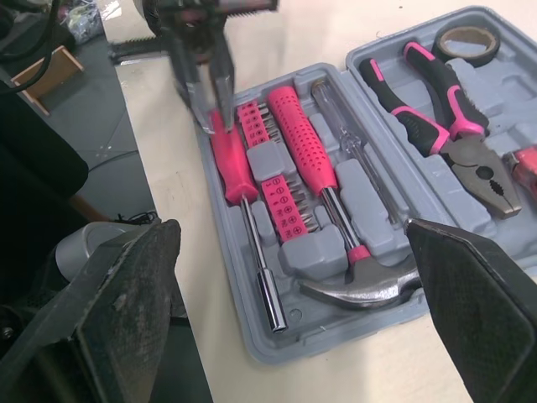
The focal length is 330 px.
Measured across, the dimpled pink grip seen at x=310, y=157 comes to 2 centimeters.
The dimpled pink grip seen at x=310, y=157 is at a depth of 22 centimeters.
